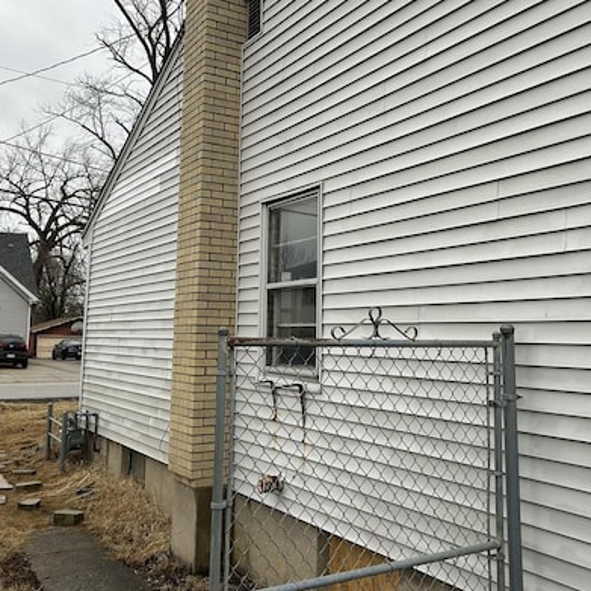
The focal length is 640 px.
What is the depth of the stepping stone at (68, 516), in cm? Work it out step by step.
Edges: (52, 517), (83, 517)
Physical size ≈ 35.3 cm
Size in the image = 83 − 52 = 31 px
Distance = focal length × physical size / size in the image = 640 × 35.3 / 31 = 728.8 cm
